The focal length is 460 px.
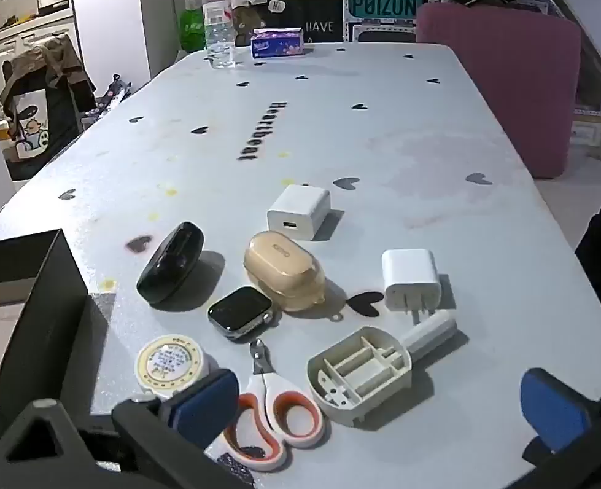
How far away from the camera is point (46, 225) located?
0.492 m

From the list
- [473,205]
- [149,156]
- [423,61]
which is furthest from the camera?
[423,61]

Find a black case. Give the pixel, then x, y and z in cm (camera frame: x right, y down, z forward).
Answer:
(170, 262), at (-10.1, 1.3, 34.7)

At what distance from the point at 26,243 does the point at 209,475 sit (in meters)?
0.366

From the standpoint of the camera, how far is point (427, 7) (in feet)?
5.417

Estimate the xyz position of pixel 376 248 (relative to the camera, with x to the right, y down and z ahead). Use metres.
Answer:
(0.066, 0.003, 0.396)

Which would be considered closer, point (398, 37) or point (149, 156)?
point (149, 156)

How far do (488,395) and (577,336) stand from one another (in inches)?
3.67

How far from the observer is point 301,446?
0.810ft

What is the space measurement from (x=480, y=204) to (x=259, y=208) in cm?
22.7

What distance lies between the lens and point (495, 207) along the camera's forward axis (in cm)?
43.6

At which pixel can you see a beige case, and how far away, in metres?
(282, 276), 0.324 metres

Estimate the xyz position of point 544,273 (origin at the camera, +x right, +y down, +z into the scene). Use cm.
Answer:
(20.5, 2.4, 34.7)

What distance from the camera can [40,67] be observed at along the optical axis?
1378mm

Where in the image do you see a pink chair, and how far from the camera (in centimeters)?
[503, 78], 166.6 centimeters

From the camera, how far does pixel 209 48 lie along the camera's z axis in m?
0.958

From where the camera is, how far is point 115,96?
2.136 m

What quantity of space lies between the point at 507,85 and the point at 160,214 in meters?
1.677

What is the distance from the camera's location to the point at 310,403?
0.265 meters

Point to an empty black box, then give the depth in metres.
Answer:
[61, 288], 0.328 metres

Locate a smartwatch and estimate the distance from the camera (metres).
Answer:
[240,313], 0.329 metres

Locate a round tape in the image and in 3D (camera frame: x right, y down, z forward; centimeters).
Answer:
(170, 361), at (-8.8, 7.6, 29.1)

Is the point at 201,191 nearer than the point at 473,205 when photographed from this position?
No
